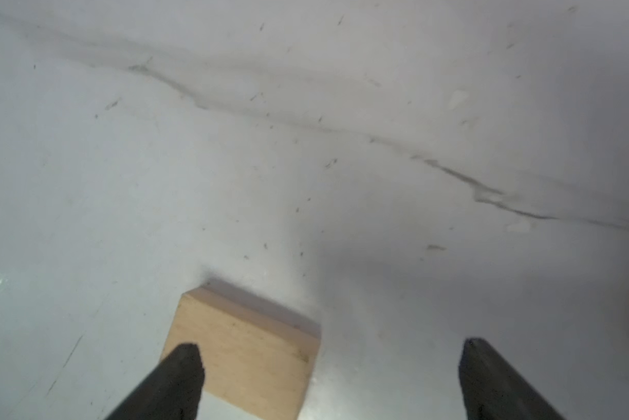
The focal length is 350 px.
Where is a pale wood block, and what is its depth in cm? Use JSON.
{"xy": [256, 353], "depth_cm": 13.7}
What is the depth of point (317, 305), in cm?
14.8
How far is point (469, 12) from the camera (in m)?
0.156
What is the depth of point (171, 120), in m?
0.168
